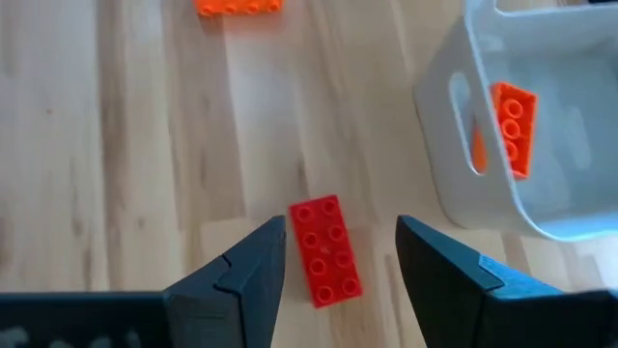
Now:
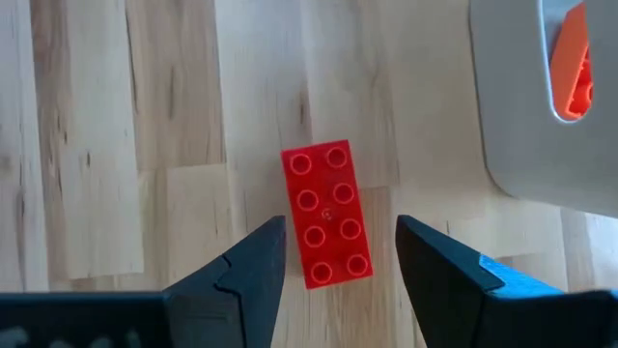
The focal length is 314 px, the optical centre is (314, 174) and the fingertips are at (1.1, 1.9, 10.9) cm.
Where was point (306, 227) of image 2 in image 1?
[311, 260]
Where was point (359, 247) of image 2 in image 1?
[351, 273]
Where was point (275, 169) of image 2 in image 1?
[284, 219]
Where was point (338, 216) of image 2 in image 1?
[333, 250]
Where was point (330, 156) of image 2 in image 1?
[325, 207]
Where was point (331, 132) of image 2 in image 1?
[323, 189]
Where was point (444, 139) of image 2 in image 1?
[407, 188]
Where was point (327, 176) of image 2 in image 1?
[324, 221]
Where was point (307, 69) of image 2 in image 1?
[302, 143]
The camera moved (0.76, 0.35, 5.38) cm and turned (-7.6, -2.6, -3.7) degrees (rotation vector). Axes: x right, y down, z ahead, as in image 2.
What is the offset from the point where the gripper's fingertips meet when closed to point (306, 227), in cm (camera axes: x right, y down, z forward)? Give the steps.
In image 1: (311, 260)
Lens distortion: small
Without the rotation = (311, 260) rotated by (7.6, 2.6, 3.7) degrees = (321, 217)
Parallax in x = 321 − 306 = 15 px
Pixels from centre = 321 − 314 = 7 px
Depth = (focal length × move right − pixels from centre × move ahead) / parallax = (314 × 0.76 − 7 × 5.38) / 15 = (238.64 − 37.66) / 15 = 200.98 / 15 = 13.4 cm
Right of the camera = (x − centre x) × depth / focal length = (306 − 314) × 13.4 / 314 = -0.3 cm
Down from the camera = (y − centre y) × depth / focal length = (227 − 174) × 13.4 / 314 = 2.3 cm
Offset = (right, down, depth) − fingertips = (-0.3, 2.3, 13.4) − (1.1, 1.9, 10.9) = (-1.4, 0.4, 2.5) cm
Between the fingers? no
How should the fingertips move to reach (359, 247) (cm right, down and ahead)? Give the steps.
In image 1: (351, 273)
Lens distortion: small
Without the rotation = (351, 273) rotated by (7.6, 2.6, 3.7) degrees = (359, 232)
Parallax in y = 232 − 247 = -15 px
Pixels from centre = 232 − 174 = 58 px
Depth = (focal length × move down − pixels from centre × move ahead) / parallax = (314 × 0.35 − 58 × 5.38) / (-15) = (109.9 − 312.04) / (-15) = -202.14 / (-15) = 13.5 cm
Right of the camera = (x − centre x) × depth / focal length = (359 − 314) × 13.5 / 314 = 1.9 cm
Down from the camera = (y − centre y) × depth / focal length = (247 − 174) × 13.5 / 314 = 3.1 cm
Offset = (right, down, depth) − fingertips = (1.9, 3.1, 13.5) − (1.1, 1.9, 10.9) = (0.8, 1.2, 2.6) cm
Between the fingers? no
